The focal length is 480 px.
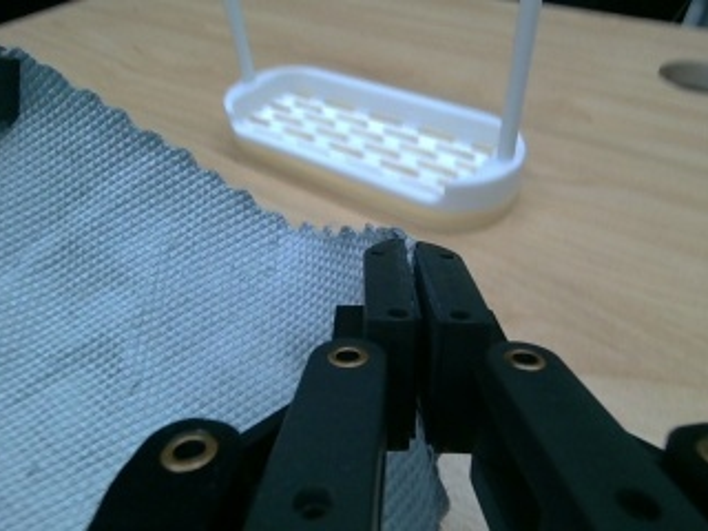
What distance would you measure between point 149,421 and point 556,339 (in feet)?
0.454

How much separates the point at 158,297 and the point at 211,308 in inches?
0.80

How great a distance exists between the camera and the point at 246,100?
0.894 ft

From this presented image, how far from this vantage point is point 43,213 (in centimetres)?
18.0

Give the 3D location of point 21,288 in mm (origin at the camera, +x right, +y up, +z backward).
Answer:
(-119, -8, -175)

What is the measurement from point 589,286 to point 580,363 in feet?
0.125

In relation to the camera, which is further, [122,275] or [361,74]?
[361,74]

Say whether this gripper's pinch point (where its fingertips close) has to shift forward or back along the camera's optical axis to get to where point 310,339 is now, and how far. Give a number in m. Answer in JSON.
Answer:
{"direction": "forward", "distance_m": 0.038}

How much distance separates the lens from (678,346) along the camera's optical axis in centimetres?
16.5

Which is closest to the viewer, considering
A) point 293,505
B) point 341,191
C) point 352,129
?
point 293,505

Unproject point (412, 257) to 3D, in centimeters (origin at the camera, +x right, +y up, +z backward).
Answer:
(1.3, 0.2, -10.9)

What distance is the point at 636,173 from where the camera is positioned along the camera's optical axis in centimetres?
23.5

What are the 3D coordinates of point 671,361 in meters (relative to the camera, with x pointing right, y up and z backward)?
(0.109, -0.033, -0.161)

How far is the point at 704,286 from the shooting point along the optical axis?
183mm

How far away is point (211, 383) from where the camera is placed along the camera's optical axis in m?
0.155

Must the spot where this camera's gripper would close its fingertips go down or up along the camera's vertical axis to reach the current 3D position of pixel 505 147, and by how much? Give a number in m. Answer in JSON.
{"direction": "up", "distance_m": 0.057}

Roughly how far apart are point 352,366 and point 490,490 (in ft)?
0.093

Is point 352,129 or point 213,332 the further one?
point 352,129

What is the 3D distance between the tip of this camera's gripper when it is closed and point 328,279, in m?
0.052

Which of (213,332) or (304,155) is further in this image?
(304,155)

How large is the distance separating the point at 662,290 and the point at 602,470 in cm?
16.3

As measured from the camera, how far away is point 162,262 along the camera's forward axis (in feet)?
0.585

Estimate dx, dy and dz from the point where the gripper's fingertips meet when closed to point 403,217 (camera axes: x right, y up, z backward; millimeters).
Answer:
(10, 28, -107)

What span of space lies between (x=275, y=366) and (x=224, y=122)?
19.7cm

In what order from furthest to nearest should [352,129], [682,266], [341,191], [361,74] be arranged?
[361,74], [352,129], [341,191], [682,266]

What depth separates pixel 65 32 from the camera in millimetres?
434

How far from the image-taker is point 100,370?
162 mm
